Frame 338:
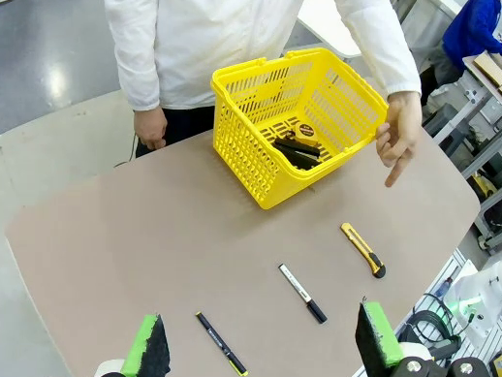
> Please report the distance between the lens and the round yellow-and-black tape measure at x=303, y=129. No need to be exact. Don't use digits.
eighty-five centimetres
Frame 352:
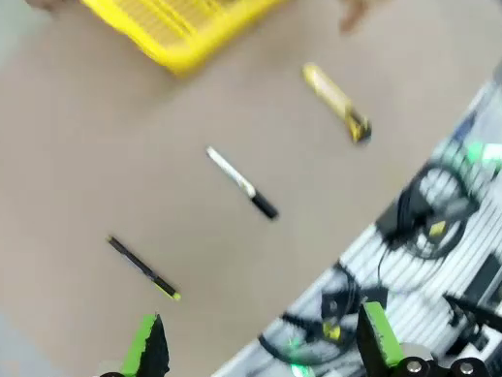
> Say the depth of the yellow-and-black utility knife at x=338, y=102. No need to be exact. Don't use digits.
fifty-one centimetres
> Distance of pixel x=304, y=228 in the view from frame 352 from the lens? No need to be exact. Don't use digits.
fifty-one centimetres
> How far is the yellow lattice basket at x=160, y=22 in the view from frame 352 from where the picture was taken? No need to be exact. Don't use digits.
forty-six centimetres
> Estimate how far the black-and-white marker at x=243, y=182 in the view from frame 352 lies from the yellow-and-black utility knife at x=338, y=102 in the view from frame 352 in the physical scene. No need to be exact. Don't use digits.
nineteen centimetres
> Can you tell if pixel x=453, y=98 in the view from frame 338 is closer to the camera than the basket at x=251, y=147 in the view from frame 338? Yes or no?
no
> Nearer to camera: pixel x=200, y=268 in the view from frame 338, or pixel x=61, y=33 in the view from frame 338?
pixel x=200, y=268 in the view from frame 338
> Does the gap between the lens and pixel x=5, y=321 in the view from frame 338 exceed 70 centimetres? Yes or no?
yes
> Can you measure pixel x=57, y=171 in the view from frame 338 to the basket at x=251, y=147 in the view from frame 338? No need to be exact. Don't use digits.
one hundred thirty-two centimetres
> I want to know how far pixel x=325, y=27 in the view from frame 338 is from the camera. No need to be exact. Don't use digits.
one hundred twenty-eight centimetres
